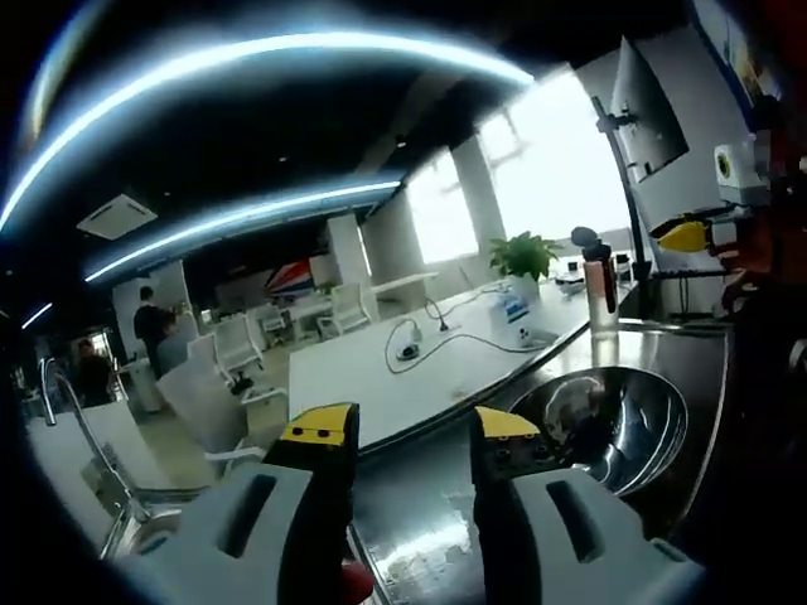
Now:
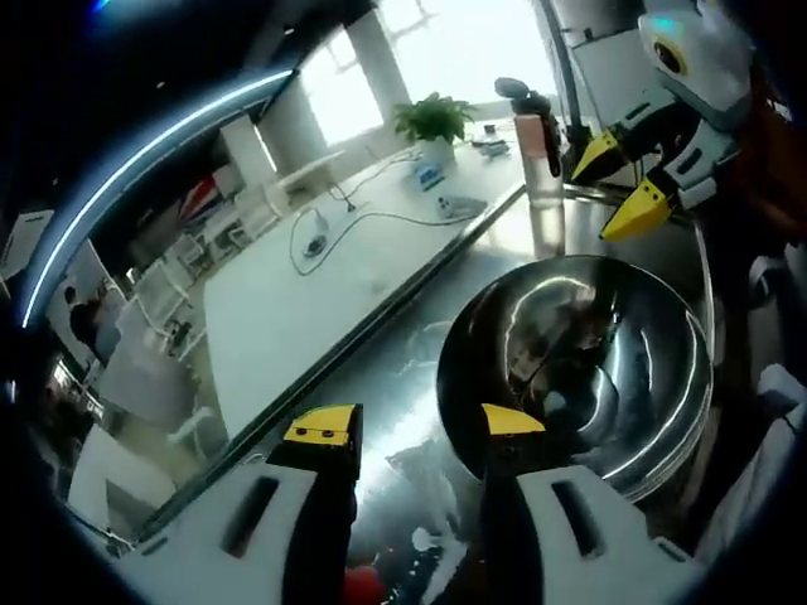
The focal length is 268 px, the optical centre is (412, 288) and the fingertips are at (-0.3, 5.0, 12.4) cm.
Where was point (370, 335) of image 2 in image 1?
[445, 423]
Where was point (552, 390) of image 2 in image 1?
[578, 460]
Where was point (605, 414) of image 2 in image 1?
[614, 473]
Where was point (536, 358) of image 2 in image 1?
[566, 430]
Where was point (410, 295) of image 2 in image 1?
[484, 399]
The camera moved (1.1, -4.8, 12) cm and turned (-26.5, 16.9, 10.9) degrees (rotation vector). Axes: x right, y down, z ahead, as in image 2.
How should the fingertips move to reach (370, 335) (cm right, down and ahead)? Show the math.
Match in image 1: (445, 423)
Lens distortion: too large to triangulate
Depth: about 34.0 cm
Right of the camera: about -5.4 cm
Down from the camera: about 6.1 cm
From the fingertips = (right, down, depth) - fingertips = (-5.4, 6.1, 34.0) - (-0.3, 5.0, 12.4) = (-5.1, 1.1, 21.6) cm
Would closing now pinch that exact spot? no
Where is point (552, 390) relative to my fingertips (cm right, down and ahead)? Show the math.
Match in image 1: (578, 460)
Lens distortion: too large to triangulate
Depth: about 18.8 cm
Right of the camera: about 11.7 cm
Down from the camera: about 8.4 cm
From the fingertips = (right, down, depth) - fingertips = (11.7, 8.4, 18.8) - (-0.3, 5.0, 12.4) = (12.0, 3.4, 6.4) cm
Would closing now pinch that exact spot? no
